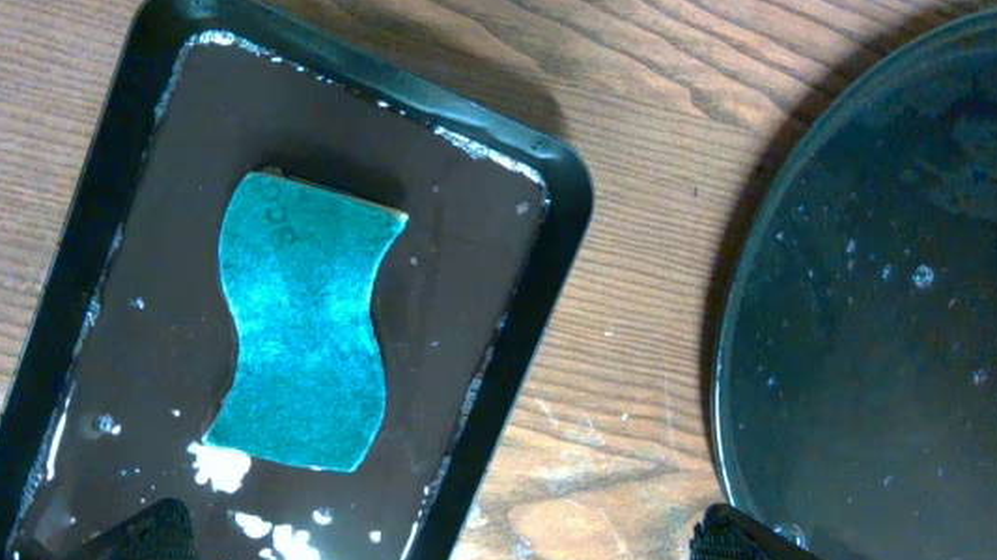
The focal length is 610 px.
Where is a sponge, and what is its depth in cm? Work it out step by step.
Location: (310, 236)
Edges: (286, 464), (317, 187)
Span in pixels = √((317 - 286)² + (464 - 187)²) = 279 px
Physical span ≈ 11.6 cm
Distance from the camera = focal length × physical span / span in pixels = 610 × 11.6 / 279 = 25.4 cm
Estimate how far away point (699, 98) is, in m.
0.30
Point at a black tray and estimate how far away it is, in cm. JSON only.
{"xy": [185, 10], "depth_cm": 23.9}
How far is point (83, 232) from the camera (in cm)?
23.0
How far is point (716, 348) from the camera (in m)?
0.31
